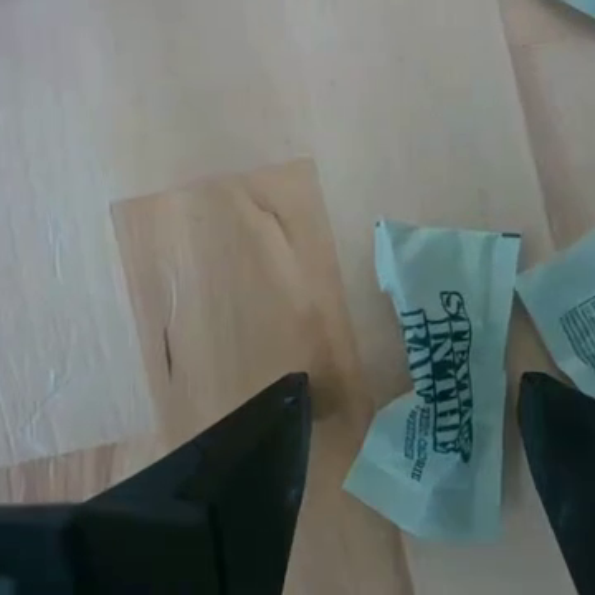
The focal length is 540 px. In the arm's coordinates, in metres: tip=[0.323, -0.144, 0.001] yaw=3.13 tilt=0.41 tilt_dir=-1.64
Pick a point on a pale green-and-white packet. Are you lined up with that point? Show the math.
Pale green-and-white packet: pixel (423, 478)
Going straight down, the gripper lands at: (417, 395)
Error right in the picture: about 0.000 m
Error up in the picture: about -0.016 m
Picture right, in the arm's axes = (cos(yaw), sin(yaw)) = (cos(3.13), sin(3.13)) = (-1.000, 0.012)
Picture up, in the arm's axes = (-sin(yaw), cos(yaw)) = (-0.012, -1.000)
Move = error right * picture right + error up * picture up = 0.000 * (-1.000, 0.012) + (-0.016) * (-0.012, -1.000) = (0.000, 0.016) m
Target = tip + move = (0.323, -0.144) + (0.000, 0.016) = (0.323, -0.128) m
Distance to move = sqrt(0.000^2 + 0.016^2) = 0.016 m
Lined up (within 0.02 m)? 0.016 < 0.02, so yes
